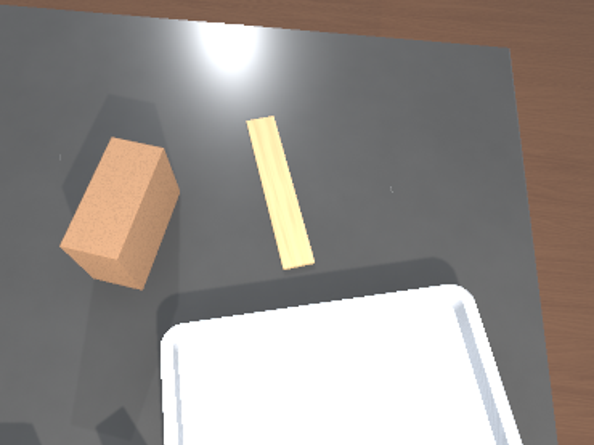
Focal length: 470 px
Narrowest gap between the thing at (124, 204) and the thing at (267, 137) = 0.063 m
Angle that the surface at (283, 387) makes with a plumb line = 90°
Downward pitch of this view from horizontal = 63°
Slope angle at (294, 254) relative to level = 0°
